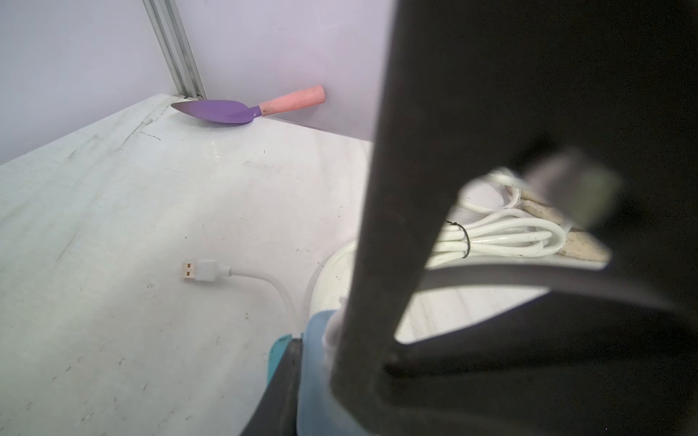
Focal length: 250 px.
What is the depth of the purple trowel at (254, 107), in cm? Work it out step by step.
Actual span ≈ 19.8 cm
Edge pixels: (190, 115), (325, 99)
Apparent span = √((325 - 190)² + (115 - 99)²) = 136 px
Distance from the camera = focal length × actual span / apparent span = 250 × 19.8 / 136 = 36.4 cm
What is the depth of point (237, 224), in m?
0.23
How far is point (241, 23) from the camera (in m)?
0.39
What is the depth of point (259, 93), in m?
0.45
